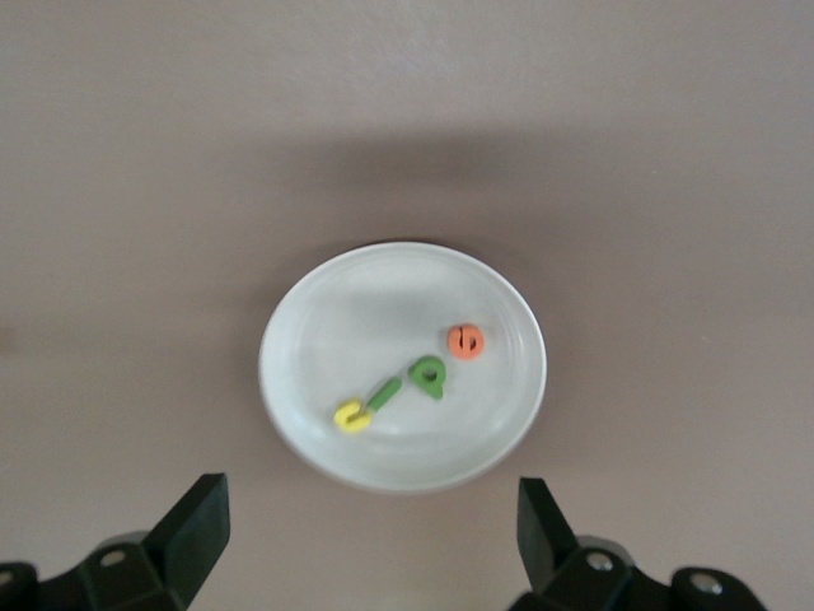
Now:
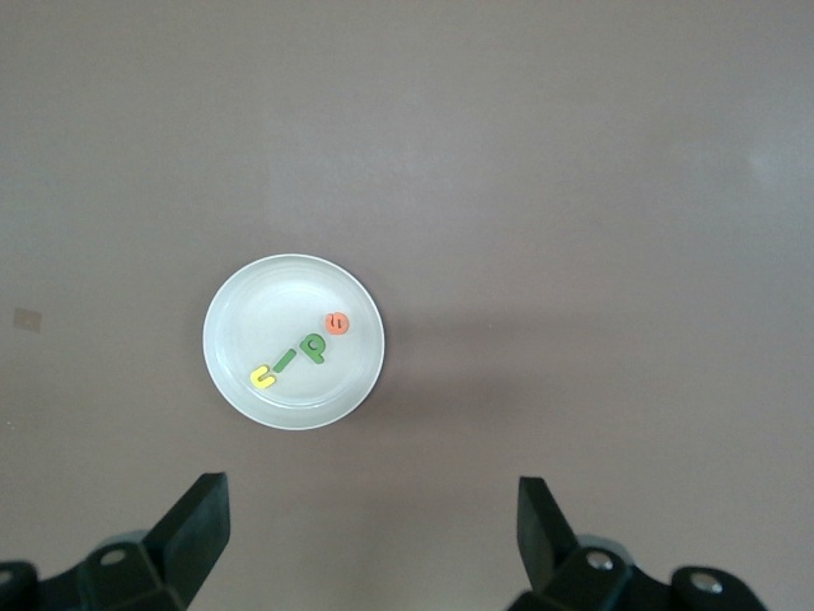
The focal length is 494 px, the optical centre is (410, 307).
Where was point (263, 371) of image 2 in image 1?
[354, 408]
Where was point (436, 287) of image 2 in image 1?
[630, 283]
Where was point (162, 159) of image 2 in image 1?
[161, 68]
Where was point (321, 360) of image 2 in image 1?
[438, 395]
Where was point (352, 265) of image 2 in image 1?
[495, 250]
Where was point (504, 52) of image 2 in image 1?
out of view
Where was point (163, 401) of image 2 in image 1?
[209, 440]
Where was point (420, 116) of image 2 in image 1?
out of view
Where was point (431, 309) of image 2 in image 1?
[617, 318]
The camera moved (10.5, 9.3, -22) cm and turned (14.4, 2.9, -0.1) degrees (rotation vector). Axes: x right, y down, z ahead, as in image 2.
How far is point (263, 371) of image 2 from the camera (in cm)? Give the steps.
In image 1: (354, 408)
Lens distortion: small
With the camera's turn undone = (354, 408) rotated by (-14.4, -2.9, 0.1) degrees = (322, 549)
Disparity in y = 549 - 371 = 178 px
Pixels from centre = 549 - 307 = 242 px
Depth = (focal length · move down - pixels from centre · move ahead) / disparity = (494 · 9.3 - 242 · (-22)) / 178 = (4594.2 - (-5324)) / 178 = 9918.2 / 178 = 55.7 cm
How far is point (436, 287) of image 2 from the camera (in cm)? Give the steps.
In image 1: (630, 283)
Lens distortion: small
With the camera's turn undone = (630, 283) rotated by (-14.4, -2.9, 0.1) degrees = (604, 408)
Disparity in x = 604 - 436 = 168 px
Pixels from centre = 604 - 410 = 194 px
Depth = (focal length · move right - pixels from centre · move ahead) / disparity = (494 · 10.5 - 194 · (-22)) / 168 = (5187 - (-4268)) / 168 = 9455 / 168 = 56.3 cm
